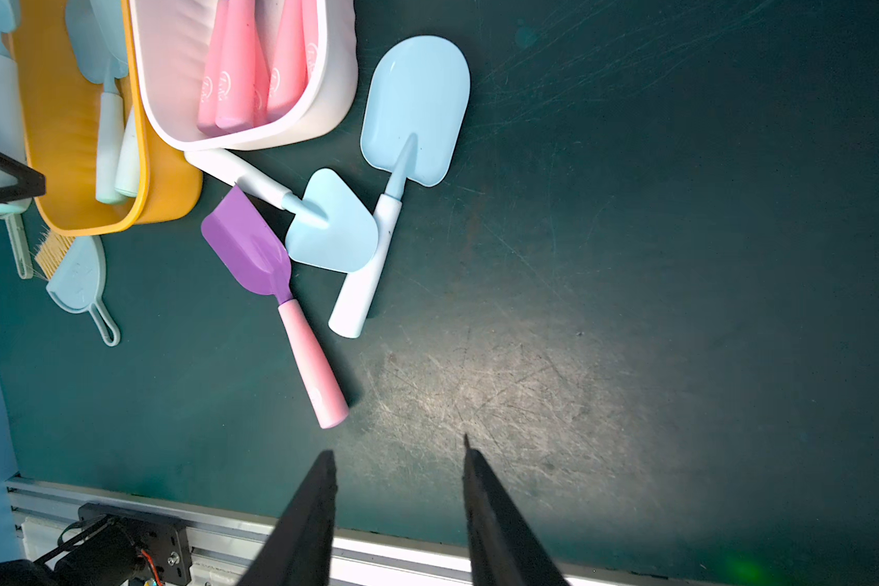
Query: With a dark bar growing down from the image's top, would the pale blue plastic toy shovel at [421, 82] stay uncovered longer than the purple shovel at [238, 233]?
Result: No.
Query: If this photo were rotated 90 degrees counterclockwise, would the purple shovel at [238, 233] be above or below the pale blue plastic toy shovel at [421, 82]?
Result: Below.
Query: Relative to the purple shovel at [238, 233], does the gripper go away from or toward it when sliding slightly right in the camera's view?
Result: Away from.
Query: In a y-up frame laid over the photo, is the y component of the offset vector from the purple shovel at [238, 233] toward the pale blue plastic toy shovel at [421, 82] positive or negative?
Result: Positive.
